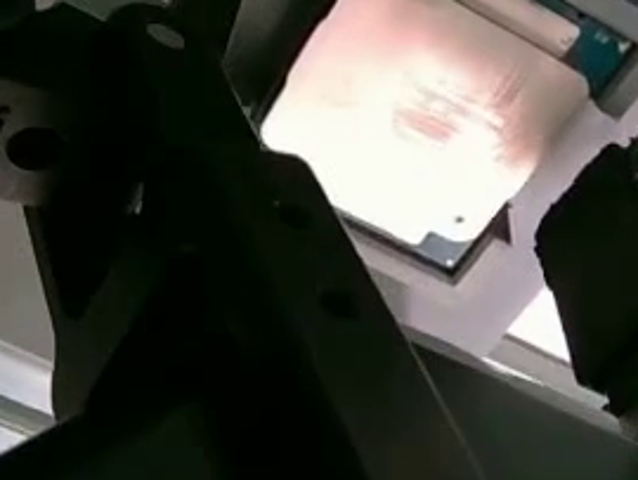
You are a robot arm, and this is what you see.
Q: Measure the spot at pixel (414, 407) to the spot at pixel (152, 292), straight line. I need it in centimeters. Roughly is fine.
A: Around 3 centimetres
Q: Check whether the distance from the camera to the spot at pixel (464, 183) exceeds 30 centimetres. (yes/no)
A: No
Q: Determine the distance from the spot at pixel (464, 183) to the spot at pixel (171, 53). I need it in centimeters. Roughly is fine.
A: Around 7 centimetres
